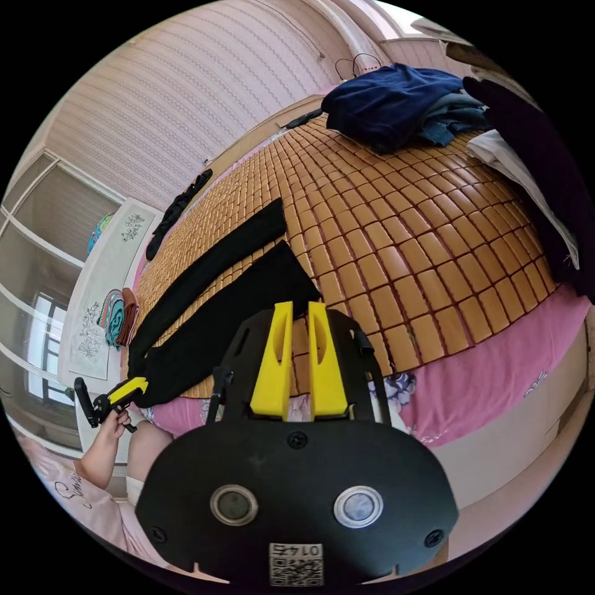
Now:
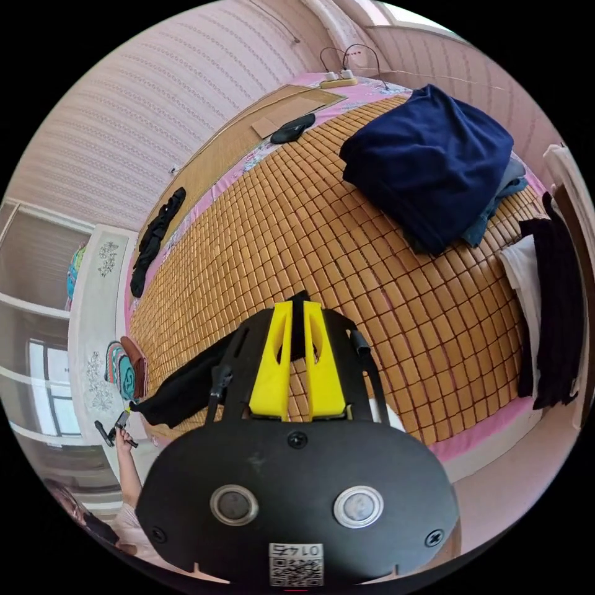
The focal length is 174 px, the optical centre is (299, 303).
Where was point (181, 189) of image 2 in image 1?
[209, 170]
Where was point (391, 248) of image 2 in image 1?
[358, 158]
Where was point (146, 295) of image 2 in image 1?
[158, 254]
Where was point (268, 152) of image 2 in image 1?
[282, 134]
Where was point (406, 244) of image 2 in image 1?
[372, 154]
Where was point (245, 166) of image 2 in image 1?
[263, 145]
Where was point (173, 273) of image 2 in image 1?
[185, 228]
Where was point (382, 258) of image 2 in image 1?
[349, 164]
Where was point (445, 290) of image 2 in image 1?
[412, 173]
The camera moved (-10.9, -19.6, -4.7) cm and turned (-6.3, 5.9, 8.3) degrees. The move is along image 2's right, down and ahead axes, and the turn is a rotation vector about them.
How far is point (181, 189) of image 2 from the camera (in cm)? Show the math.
In image 1: (209, 170)
Lens distortion: too large to triangulate
Depth ≈ 70.4 cm
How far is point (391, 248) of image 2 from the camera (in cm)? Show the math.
In image 1: (358, 158)
Lens distortion: too large to triangulate
Depth ≈ 25.4 cm
